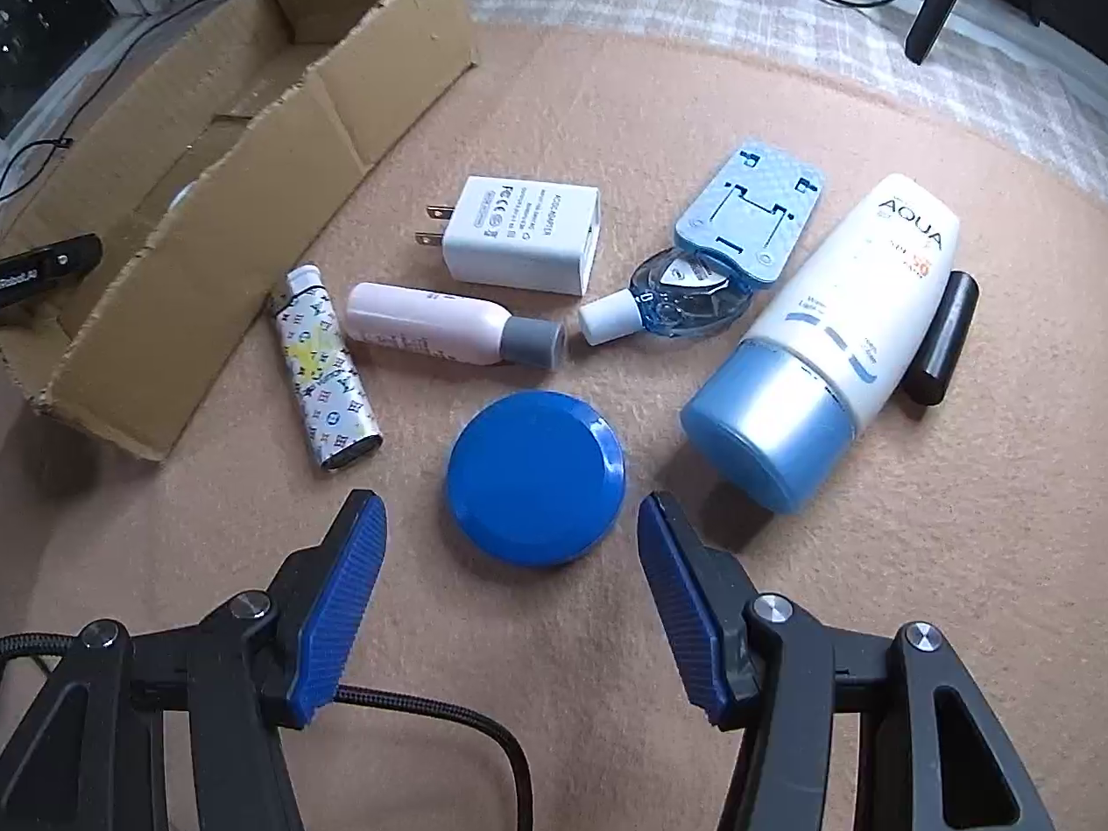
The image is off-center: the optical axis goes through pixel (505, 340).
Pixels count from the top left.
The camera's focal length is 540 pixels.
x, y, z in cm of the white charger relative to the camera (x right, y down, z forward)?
(0.6, -4.0, 16.9)
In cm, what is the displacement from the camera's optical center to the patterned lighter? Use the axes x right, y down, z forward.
(-6.3, 0.5, 17.4)
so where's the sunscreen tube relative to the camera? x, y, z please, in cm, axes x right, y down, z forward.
(8.3, -0.3, 12.7)
